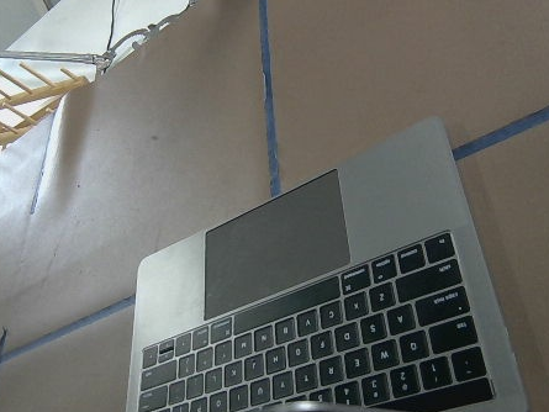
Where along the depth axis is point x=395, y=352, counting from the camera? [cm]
Around 33.8 cm.

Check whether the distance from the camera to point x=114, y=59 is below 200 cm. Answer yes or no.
Yes.

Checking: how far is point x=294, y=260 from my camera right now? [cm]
Around 42.4 cm.

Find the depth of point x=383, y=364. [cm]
Around 33.9 cm.

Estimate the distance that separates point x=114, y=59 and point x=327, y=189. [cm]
Around 74.8 cm.

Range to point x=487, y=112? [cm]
Around 38.8 cm.

